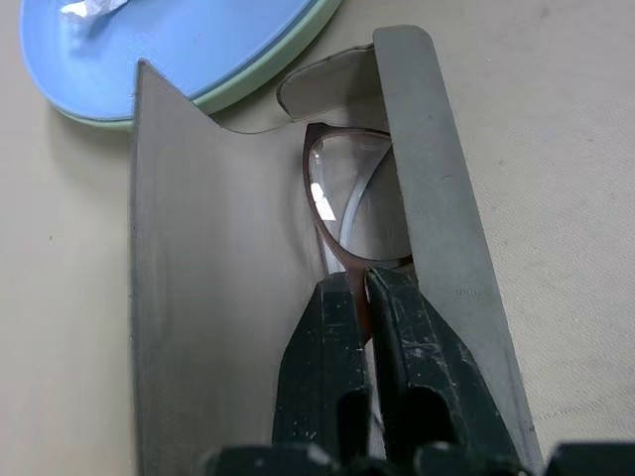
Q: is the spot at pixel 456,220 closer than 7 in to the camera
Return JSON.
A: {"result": true}
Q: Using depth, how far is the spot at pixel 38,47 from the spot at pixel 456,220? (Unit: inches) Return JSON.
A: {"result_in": 8.7}
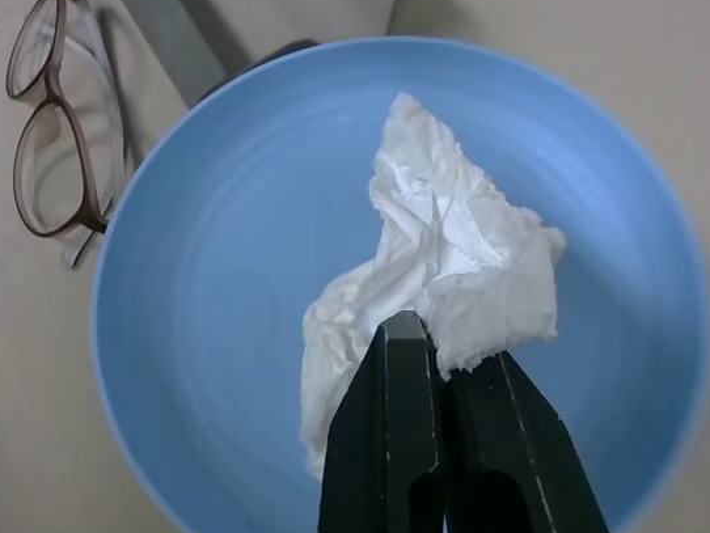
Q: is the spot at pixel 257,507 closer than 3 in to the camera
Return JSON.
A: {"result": false}
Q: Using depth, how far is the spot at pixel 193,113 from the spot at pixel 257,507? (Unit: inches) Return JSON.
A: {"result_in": 5.1}
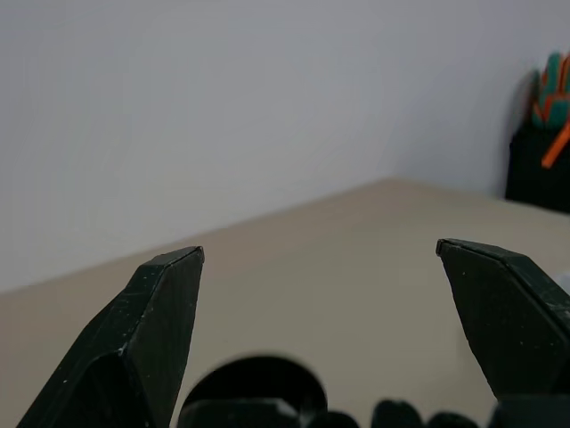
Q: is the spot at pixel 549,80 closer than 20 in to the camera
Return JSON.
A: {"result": false}
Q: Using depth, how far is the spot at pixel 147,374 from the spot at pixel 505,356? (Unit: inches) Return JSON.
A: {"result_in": 2.9}
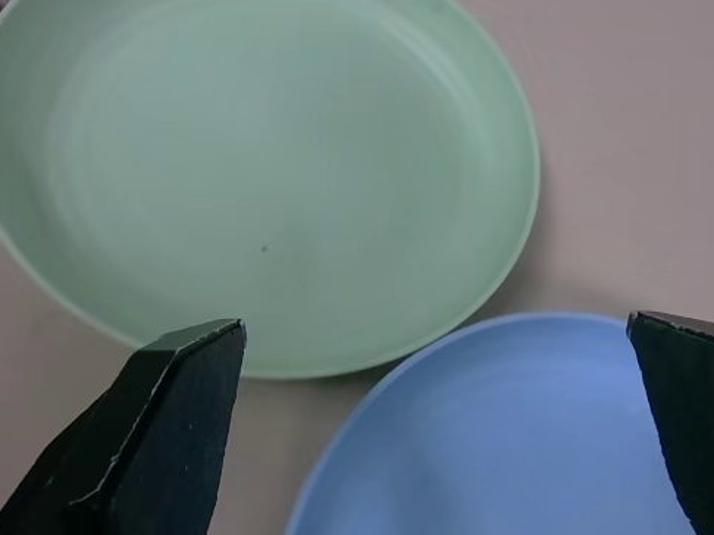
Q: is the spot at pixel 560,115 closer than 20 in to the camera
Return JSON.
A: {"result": true}
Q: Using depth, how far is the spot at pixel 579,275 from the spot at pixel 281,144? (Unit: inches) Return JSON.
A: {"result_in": 4.9}
